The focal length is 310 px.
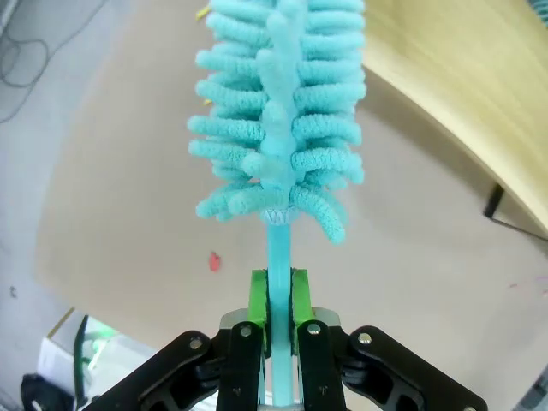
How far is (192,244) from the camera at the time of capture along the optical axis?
384mm

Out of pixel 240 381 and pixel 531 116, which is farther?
pixel 531 116

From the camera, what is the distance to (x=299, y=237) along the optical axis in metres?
0.392

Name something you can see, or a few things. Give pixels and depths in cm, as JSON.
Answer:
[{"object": "teal duster", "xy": [279, 128], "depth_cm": 9.9}]

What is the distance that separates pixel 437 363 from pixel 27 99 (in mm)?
1649

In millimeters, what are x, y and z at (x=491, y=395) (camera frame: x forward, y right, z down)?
(527, 532, 453)

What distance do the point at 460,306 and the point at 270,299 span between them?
468 millimetres

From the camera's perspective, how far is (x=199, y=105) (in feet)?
1.137

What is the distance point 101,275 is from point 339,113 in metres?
0.405

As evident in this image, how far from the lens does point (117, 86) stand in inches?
13.05

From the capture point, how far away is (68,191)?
0.355 m

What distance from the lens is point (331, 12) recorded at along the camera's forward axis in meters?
0.099

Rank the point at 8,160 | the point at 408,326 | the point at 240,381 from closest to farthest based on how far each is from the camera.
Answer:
the point at 240,381, the point at 408,326, the point at 8,160

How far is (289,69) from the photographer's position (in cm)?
9.9

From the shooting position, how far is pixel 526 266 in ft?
1.464

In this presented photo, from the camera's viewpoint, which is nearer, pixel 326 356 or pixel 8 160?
pixel 326 356

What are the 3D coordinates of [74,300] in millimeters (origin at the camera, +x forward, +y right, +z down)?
(390, -303, 137)

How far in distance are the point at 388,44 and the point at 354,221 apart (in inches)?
9.49
